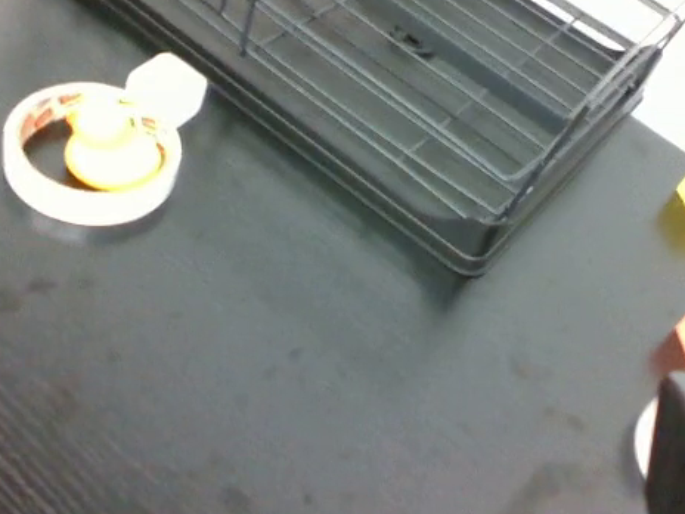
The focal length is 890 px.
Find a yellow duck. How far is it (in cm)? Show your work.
Position in the image: (109, 155)
Edges: (71, 112), (138, 183)
Apparent span = √((138 − 71)² + (183 − 112)²) = 98 px
Physical span ≈ 5.3 cm
Depth = focal length × physical span ÷ apparent span = 890 × 5.3 ÷ 98 = 48.1 cm
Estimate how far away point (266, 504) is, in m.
0.415
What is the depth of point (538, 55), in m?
0.743
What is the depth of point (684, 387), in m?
0.109
